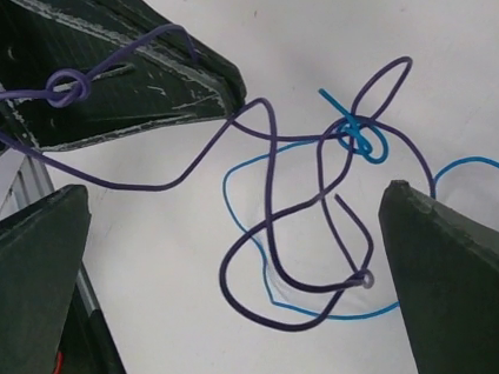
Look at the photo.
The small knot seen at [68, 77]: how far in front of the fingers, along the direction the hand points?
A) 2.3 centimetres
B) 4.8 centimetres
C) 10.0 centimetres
B) 4.8 centimetres
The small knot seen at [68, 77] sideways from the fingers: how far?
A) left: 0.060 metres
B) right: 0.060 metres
A) left: 0.060 metres
